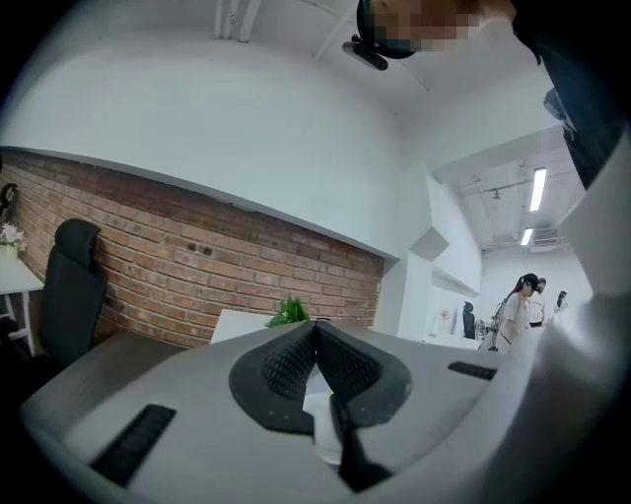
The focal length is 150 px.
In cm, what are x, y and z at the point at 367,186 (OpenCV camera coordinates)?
(31.9, -38.6, 82.5)

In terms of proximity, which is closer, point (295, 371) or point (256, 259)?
point (295, 371)

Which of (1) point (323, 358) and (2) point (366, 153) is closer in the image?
(1) point (323, 358)

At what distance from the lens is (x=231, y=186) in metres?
0.492

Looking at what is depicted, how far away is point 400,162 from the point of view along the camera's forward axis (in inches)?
42.36

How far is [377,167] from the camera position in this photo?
0.896 metres

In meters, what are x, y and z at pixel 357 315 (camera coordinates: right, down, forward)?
(0.276, 0.418, 0.886)

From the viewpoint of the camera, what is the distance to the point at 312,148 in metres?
0.669

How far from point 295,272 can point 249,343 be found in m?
0.656

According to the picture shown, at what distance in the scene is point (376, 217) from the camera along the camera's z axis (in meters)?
0.836

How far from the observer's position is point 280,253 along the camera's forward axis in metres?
0.698

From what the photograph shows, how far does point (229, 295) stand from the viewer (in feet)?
1.891

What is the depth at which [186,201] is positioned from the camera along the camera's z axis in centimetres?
51.4

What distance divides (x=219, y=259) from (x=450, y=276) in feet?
7.540

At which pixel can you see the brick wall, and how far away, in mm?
[178, 267], 489 mm

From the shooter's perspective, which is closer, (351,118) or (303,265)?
(303,265)

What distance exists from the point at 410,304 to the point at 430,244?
43.4cm

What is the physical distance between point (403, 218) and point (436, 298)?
1290 mm
